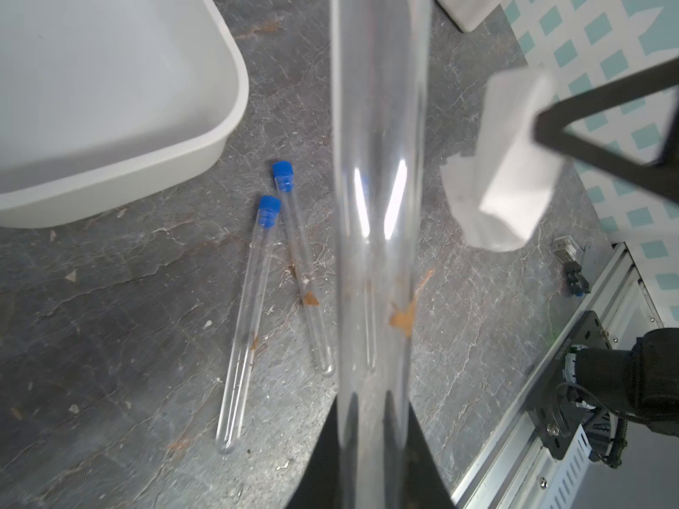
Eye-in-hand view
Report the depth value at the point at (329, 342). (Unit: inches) 9 inches.
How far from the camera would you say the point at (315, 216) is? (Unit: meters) 0.25 meters.
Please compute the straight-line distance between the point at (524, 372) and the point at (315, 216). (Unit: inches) 11 inches.
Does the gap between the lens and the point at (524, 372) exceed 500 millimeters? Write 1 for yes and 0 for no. 0
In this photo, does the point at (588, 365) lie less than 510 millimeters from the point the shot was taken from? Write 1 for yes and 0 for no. 1
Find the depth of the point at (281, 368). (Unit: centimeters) 21 centimeters.
